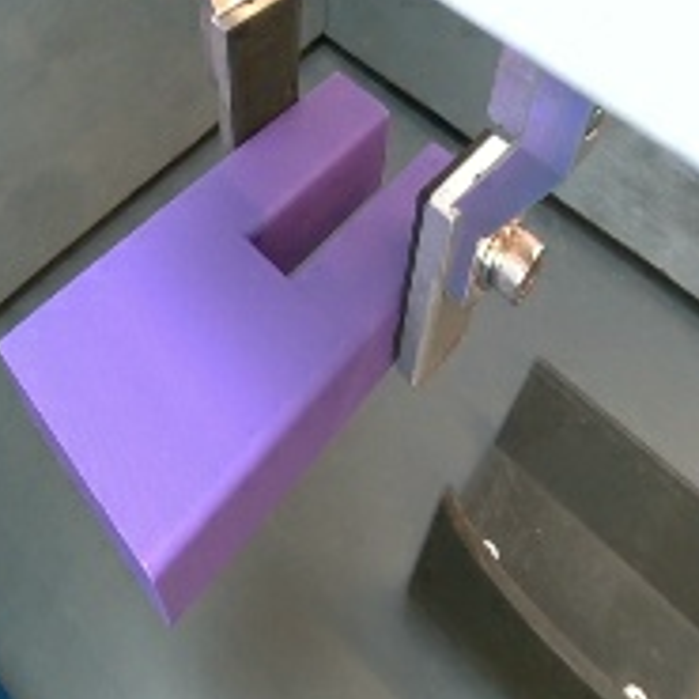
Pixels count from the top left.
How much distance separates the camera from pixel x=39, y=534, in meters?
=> 0.277 m
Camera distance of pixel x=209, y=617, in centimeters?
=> 26.8 cm
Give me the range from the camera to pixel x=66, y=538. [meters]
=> 0.277 m
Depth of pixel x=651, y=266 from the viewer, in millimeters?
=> 396 mm
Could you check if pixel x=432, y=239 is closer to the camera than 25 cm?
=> yes
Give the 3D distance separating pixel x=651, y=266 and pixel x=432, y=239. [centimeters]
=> 32.9 cm
